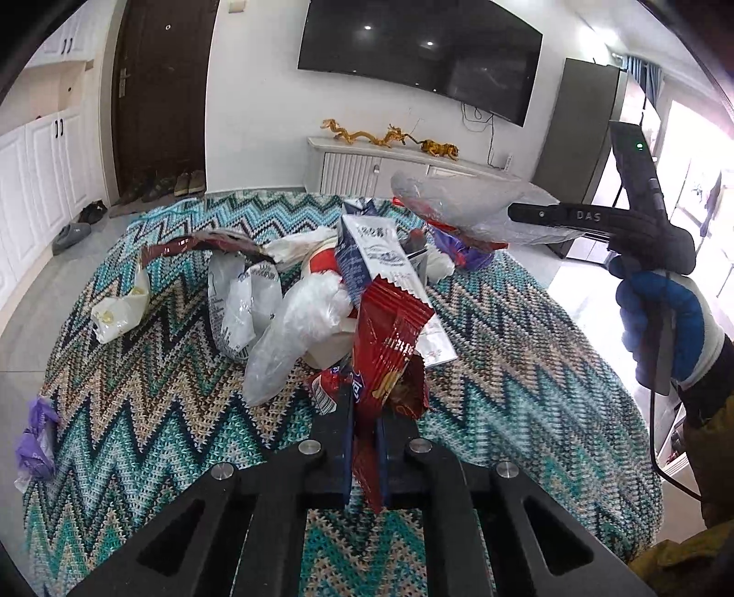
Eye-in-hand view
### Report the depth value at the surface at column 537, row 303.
about 311 mm

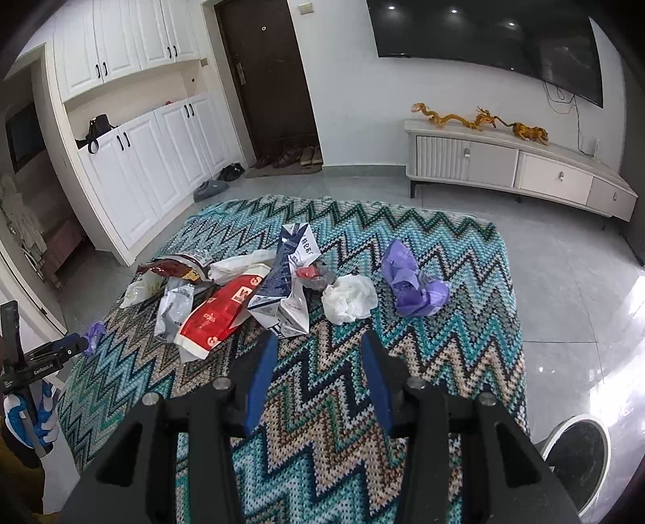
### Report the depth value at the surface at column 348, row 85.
about 1161 mm

